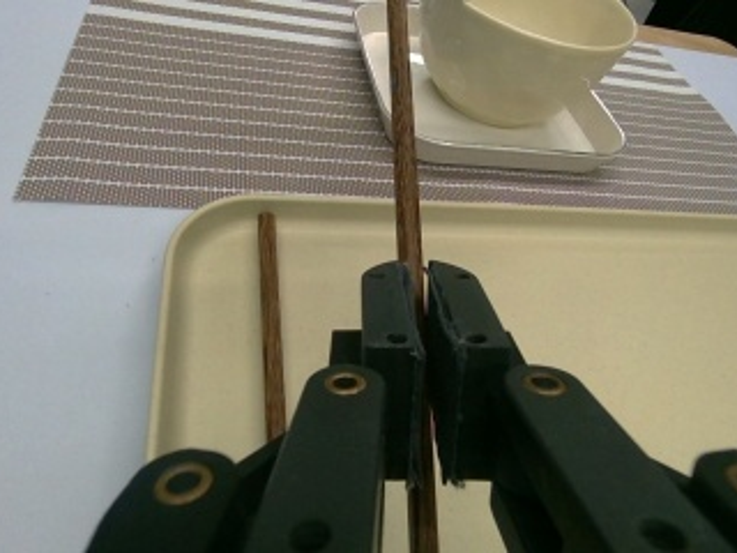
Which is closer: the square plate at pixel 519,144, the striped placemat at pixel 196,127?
The striped placemat
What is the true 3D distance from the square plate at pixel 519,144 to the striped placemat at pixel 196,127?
0.178 m
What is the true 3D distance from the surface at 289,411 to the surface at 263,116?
0.162 m
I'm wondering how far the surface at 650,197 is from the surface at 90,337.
0.297 m
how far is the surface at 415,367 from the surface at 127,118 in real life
0.217 m
